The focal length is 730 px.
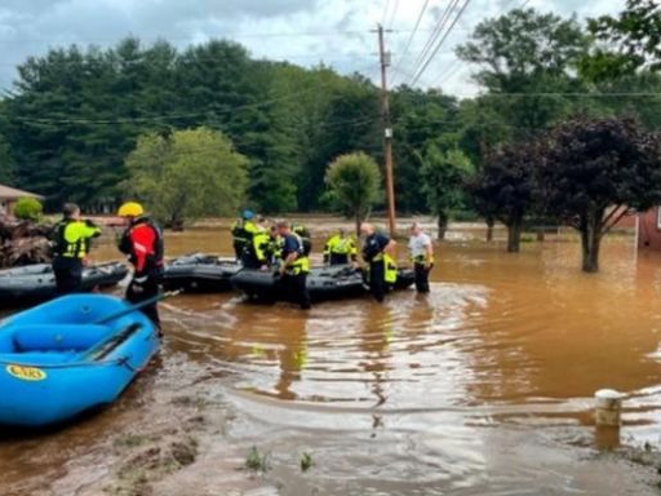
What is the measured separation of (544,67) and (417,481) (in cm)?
4732

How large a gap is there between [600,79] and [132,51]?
6567 cm

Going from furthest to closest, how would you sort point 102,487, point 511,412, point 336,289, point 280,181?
point 280,181 > point 336,289 > point 511,412 > point 102,487

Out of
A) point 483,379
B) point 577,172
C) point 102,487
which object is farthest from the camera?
point 577,172

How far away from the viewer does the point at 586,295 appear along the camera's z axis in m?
15.1

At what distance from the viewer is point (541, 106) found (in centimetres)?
4757

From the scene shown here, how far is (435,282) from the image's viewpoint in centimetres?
1766

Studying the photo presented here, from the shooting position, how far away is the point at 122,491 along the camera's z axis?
4.64 metres

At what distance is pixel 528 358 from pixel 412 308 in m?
4.52

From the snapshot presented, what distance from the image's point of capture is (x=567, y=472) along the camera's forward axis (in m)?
4.98

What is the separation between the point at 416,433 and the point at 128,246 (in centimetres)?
501

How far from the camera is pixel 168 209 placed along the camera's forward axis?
140 feet

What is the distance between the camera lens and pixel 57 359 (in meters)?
6.93

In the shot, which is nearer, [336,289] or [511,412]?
[511,412]

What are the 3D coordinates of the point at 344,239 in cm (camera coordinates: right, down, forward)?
(30, -19, 1630)

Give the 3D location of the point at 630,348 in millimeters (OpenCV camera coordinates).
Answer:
(4002, 1334, 9603)

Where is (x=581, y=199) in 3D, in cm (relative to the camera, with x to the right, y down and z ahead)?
(650, -125, 1870)

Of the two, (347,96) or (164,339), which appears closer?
(164,339)

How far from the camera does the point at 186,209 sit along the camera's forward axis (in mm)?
42749

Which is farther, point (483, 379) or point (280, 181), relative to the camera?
point (280, 181)

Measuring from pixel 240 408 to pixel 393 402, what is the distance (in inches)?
56.8

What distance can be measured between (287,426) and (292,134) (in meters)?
58.4

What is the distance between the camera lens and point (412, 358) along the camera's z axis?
29.6 feet
